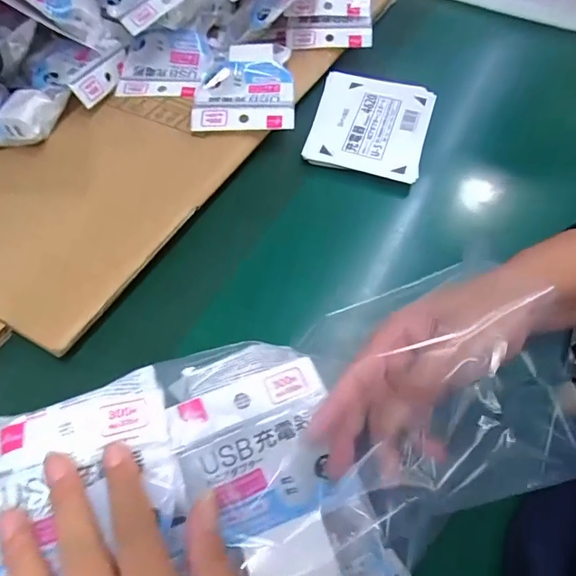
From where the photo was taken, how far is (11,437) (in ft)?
0.73

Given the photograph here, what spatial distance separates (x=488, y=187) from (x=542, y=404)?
0.67m

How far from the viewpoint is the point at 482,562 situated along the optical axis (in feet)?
0.93

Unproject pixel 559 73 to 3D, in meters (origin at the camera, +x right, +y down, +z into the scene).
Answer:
(0.395, -0.312, 0.666)

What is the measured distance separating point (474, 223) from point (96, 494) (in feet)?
2.94

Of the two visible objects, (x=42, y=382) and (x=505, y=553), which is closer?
(x=505, y=553)

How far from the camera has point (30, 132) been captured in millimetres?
409

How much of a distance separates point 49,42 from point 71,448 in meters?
0.44

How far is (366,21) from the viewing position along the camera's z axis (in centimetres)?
52.0

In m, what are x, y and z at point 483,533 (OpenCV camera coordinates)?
(0.130, 0.164, 0.292)

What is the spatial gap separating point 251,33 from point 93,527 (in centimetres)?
49.9

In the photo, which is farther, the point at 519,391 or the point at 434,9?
the point at 434,9

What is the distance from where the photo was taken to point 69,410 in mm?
231

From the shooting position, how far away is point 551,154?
79.8 centimetres

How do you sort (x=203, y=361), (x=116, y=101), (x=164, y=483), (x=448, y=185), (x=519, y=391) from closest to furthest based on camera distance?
1. (x=164, y=483)
2. (x=203, y=361)
3. (x=519, y=391)
4. (x=116, y=101)
5. (x=448, y=185)

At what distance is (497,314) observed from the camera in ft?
0.78

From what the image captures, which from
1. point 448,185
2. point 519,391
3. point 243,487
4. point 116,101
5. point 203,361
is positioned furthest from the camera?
point 448,185

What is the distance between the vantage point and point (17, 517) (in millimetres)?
198

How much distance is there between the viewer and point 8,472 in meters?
0.21

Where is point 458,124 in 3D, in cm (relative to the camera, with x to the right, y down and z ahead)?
(29.0, -27.7, 77.1)

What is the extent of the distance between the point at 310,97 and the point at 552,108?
47.2 centimetres

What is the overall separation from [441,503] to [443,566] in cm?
6.9

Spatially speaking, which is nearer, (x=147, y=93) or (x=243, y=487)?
(x=243, y=487)
